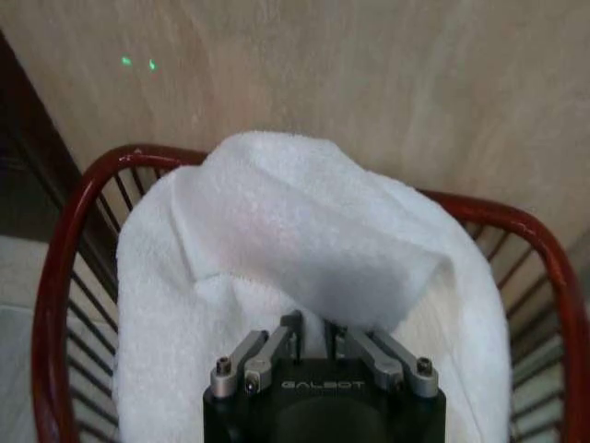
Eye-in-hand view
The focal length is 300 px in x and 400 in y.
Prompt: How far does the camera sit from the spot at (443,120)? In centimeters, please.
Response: 22.3 cm

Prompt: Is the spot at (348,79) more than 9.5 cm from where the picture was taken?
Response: Yes

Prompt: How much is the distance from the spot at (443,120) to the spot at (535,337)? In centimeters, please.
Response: 22.1 cm

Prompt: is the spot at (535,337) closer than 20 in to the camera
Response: Yes

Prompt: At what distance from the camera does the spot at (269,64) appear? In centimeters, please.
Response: 21.3 cm

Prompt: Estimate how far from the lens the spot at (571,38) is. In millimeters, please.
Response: 179 mm

